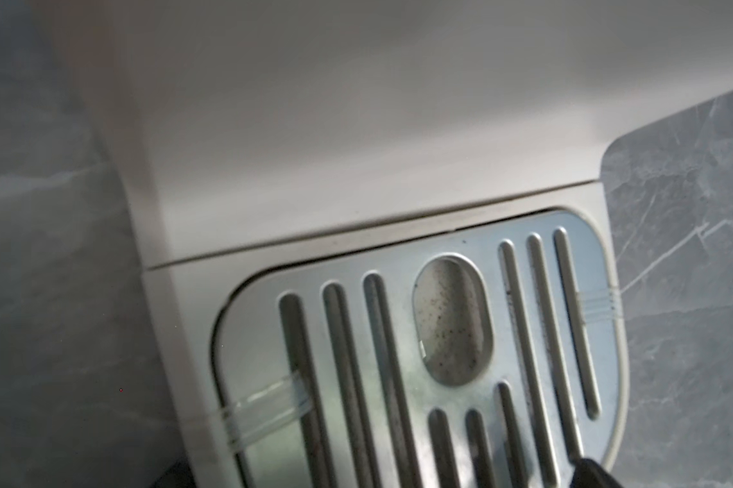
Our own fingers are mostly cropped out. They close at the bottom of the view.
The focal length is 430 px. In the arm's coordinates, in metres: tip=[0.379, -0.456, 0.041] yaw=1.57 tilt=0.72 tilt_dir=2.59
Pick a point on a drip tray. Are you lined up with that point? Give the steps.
Drip tray: at (364, 322)
Going straight down, the gripper lands at: (388, 483)
Gap right in the image ≈ -0.009 m
Gap up in the image ≈ 0.034 m
Image right, in the arm's axes = (cos(yaw), sin(yaw)) = (cos(1.57), sin(1.57)) = (0.001, 1.000)
Image up, in the arm's axes = (-sin(yaw), cos(yaw)) = (-1.000, 0.001)
Move = gap right × image right + gap up × image up = -0.009 × (0.001, 1.000) + 0.034 × (-1.000, 0.001) = (-0.034, -0.009) m
New position = tip + move = (0.379, -0.456) + (-0.034, -0.009) = (0.345, -0.465) m
Distance to move = √((-0.034)² + (-0.009)²) = 0.035 m
Lined up (within 0.02 m)? 0.035 ≥ 0.02, so no
